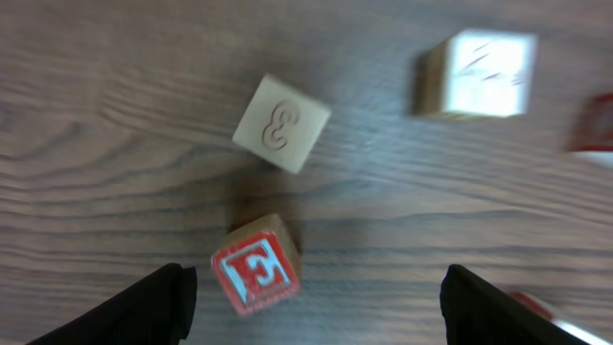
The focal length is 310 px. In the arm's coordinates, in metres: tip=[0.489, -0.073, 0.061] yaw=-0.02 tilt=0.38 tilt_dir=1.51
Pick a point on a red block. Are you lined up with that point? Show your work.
Red block: pixel (256, 260)
Where the gripper would land: (303, 228)
Offset right in the image ~ -0.020 m
Offset up in the image ~ -0.005 m
Image right, in the arm's axes = (cos(yaw), sin(yaw)) = (cos(-0.02), sin(-0.02)) = (1.000, -0.020)
Image up, in the arm's axes = (-sin(yaw), cos(yaw)) = (0.020, 1.000)
Move = offset right * image right + offset up * image up = -0.020 * (1.000, -0.020) + (-0.005) * (0.020, 1.000) = (-0.020, -0.005) m
Goal = tip + move = (0.489, -0.073) + (-0.020, -0.005) = (0.469, -0.078) m
Length of the move = sqrt((-0.020)**2 + (-0.005)**2) = 0.021 m
Lined up (within 0.02 m)? 0.021 >= 0.02, so no
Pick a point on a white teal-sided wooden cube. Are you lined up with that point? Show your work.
White teal-sided wooden cube: pixel (283, 120)
Where the gripper would land: (303, 228)
Offset right in the image ~ -0.008 m
Offset up in the image ~ 0.052 m
Image right, in the arm's axes = (cos(yaw), sin(yaw)) = (cos(-0.02), sin(-0.02)) = (1.000, -0.020)
Image up, in the arm's axes = (-sin(yaw), cos(yaw)) = (0.020, 1.000)
Move = offset right * image right + offset up * image up = -0.008 * (1.000, -0.020) + 0.052 * (0.020, 1.000) = (-0.007, 0.052) m
Goal = tip + move = (0.489, -0.073) + (-0.007, 0.052) = (0.482, -0.021) m
Length of the move = sqrt((-0.007)**2 + 0.052**2) = 0.052 m
Lined up (within 0.02 m)? 0.052 >= 0.02, so no
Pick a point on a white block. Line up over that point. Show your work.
White block: pixel (480, 63)
Where the gripper would land: (303, 228)
Offset right in the image ~ 0.070 m
Offset up in the image ~ 0.075 m
Image right, in the arm's axes = (cos(yaw), sin(yaw)) = (cos(-0.02), sin(-0.02)) = (1.000, -0.020)
Image up, in the arm's axes = (-sin(yaw), cos(yaw)) = (0.020, 1.000)
Move = offset right * image right + offset up * image up = 0.070 * (1.000, -0.020) + 0.075 * (0.020, 1.000) = (0.072, 0.074) m
Goal = tip + move = (0.489, -0.073) + (0.072, 0.074) = (0.561, 0.001) m
Length of the move = sqrt(0.072**2 + 0.074**2) = 0.103 m
Lined up to begin with (within 0.02 m)? 0.103 >= 0.02, so no
